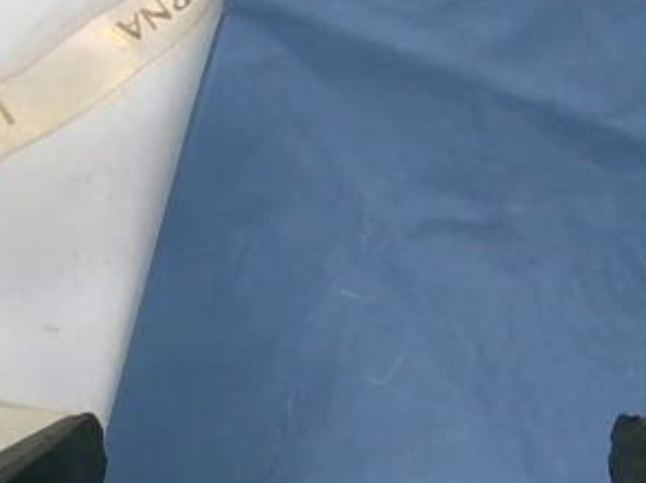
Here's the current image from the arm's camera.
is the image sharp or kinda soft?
It's a bit soft and low-res, with fine detail smeared.
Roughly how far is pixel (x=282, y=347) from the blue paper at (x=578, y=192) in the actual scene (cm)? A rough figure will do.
roughly 13 centimetres
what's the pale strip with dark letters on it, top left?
A cream ribbon-like band
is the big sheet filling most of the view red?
No, the big sheet is blue.
